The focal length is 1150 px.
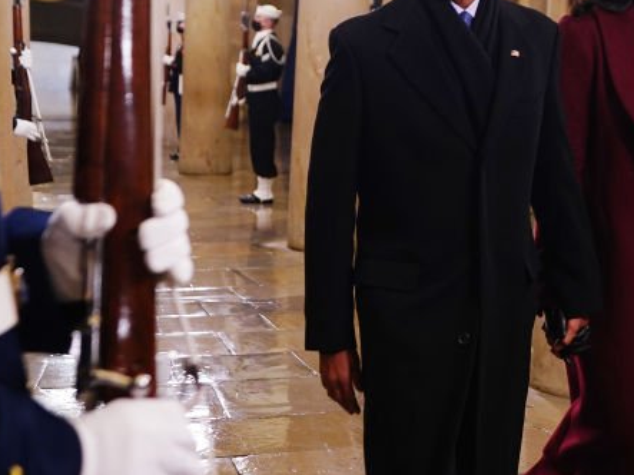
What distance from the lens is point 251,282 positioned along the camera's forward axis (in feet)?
26.4

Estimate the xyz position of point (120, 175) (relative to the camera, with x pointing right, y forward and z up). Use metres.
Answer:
(-0.22, 1.33, 0.07)

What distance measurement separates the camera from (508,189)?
2.66 meters

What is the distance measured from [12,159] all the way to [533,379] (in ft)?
8.60

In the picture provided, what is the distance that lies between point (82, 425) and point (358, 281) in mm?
1531

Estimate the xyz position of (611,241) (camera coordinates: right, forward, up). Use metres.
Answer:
(0.79, 3.02, -0.01)

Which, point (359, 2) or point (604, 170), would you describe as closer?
point (604, 170)

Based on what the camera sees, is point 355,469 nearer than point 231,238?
Yes

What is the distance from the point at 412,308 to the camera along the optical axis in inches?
103

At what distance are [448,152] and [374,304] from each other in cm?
39

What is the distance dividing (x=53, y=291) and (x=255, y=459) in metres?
3.21

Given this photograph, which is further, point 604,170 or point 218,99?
point 218,99

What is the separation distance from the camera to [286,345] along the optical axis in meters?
6.42

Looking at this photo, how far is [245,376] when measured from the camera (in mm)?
5785

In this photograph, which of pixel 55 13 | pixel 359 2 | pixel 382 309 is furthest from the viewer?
pixel 55 13

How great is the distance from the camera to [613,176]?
3.03m

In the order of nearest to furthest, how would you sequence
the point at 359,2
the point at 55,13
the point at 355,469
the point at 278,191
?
1. the point at 355,469
2. the point at 359,2
3. the point at 278,191
4. the point at 55,13

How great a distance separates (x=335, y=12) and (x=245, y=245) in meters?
2.09

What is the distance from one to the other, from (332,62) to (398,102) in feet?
0.62

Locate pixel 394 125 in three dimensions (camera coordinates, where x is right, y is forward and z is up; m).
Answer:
(0.18, 2.64, 0.26)

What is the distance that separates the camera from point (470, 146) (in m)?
2.62

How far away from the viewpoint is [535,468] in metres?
3.41

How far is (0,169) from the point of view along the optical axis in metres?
4.92
